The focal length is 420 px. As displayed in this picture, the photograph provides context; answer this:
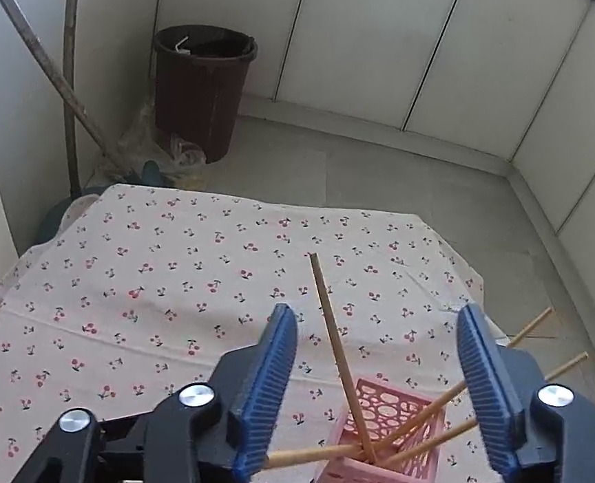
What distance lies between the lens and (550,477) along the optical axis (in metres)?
0.06

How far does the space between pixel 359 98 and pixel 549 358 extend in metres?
0.88

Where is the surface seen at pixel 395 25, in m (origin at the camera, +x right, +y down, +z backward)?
(0.249, -0.589, -1.026)

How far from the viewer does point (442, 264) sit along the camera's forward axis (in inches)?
22.17

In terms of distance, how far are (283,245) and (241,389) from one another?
44.2 centimetres

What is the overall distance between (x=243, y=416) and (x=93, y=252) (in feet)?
1.48

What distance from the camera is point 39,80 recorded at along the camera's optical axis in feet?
1.87

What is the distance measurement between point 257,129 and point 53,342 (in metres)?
1.00

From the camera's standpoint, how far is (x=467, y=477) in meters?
0.35

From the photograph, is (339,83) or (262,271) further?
(339,83)

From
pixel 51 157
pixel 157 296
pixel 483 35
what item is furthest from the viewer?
pixel 483 35

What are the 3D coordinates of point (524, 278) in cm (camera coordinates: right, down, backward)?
(58.5, 10.6, -99.4)

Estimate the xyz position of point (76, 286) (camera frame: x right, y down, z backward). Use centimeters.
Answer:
(-24.9, 5.3, -42.9)

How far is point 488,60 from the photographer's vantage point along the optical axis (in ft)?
3.50

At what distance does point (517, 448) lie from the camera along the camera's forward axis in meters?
0.07

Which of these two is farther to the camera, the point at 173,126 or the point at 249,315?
the point at 173,126

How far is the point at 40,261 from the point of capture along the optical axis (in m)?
0.44

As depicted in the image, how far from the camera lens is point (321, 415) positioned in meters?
0.38

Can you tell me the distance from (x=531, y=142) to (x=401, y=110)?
1.446 ft

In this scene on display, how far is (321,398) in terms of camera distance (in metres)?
0.40

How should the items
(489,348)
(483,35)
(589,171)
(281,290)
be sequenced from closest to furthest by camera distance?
(489,348) → (281,290) → (589,171) → (483,35)

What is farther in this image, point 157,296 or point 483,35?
point 483,35

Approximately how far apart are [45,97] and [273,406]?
0.73 metres
